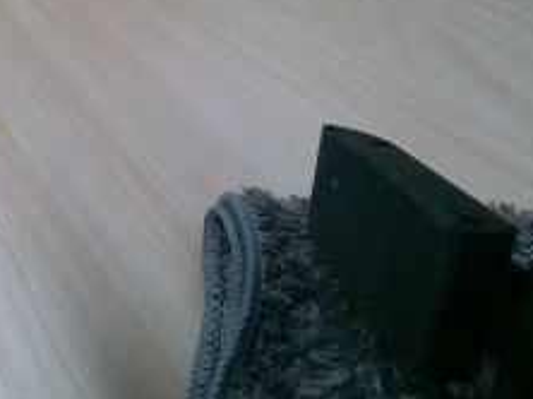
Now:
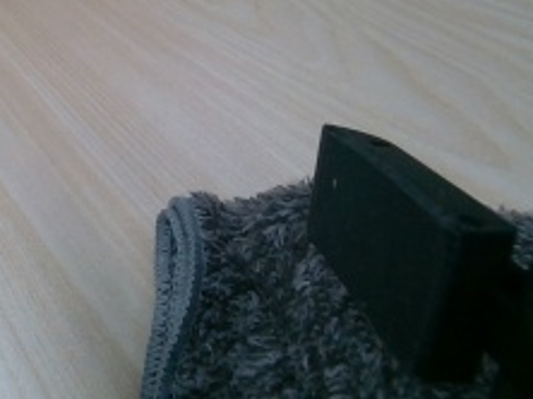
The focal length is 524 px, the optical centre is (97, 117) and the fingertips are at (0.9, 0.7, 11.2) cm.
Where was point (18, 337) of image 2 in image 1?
[52, 336]
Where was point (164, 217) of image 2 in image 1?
[214, 214]
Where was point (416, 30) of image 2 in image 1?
[487, 18]
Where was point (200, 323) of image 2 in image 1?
[258, 335]
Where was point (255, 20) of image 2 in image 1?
[308, 3]
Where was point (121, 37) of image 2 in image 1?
[162, 17]
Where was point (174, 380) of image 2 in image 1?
[229, 397]
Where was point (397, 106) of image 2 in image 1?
[467, 101]
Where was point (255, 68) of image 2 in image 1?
[308, 55]
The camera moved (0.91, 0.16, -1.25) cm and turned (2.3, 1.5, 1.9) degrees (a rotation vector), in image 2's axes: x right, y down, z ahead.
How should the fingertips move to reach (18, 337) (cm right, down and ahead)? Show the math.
In image 1: (52, 336)
Lens distortion: small
With the camera's turn undone = (52, 336) rotated by (-2.3, -1.5, -1.9) degrees = (45, 363)
Shift in x = 45 - 18 = 27 px
Pixels from centre = 45 - 97 = -52 px
Depth = (focal length × move right - pixels from centre × move ahead) / shift = (524 × 0.91 - (-52) × (-1.25)) / 27 = (476.84 - 65) / 27 = 411.84 / 27 = 15.3 cm
Right of the camera = (x - centre x) × depth / focal length = (18 - 97) × 15.3 / 524 = -2.3 cm
Down from the camera = (y - centre y) × depth / focal length = (337 - 117) × 15.3 / 524 = 6.4 cm
From the fingertips = (right, down, depth) - fingertips = (-2.3, 6.4, 15.3) - (0.9, 0.7, 11.2) = (-3.2, 5.7, 4.1) cm
If I closed now, would that point be between the fingertips? no
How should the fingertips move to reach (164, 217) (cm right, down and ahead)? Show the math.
In image 1: (214, 214)
Lens distortion: small
With the camera's turn undone = (214, 214) rotated by (-2.3, -1.5, -1.9) degrees = (204, 232)
Shift in x = 204 - 164 = 40 px
Pixels from centre = 204 - 97 = 107 px
Depth = (focal length × move right - pixels from centre × move ahead) / shift = (524 × 0.91 - 107 × (-1.25)) / 40 = (476.84 - (-133.75)) / 40 = 610.59 / 40 = 15.3 cm
Right of the camera = (x - centre x) × depth / focal length = (164 - 97) × 15.3 / 524 = 2.0 cm
Down from the camera = (y - centre y) × depth / focal length = (217 - 117) × 15.3 / 524 = 2.9 cm
From the fingertips = (right, down, depth) - fingertips = (2.0, 2.9, 15.3) - (0.9, 0.7, 11.2) = (1.1, 2.2, 4.1) cm
If I closed now, would that point be between the fingertips? no
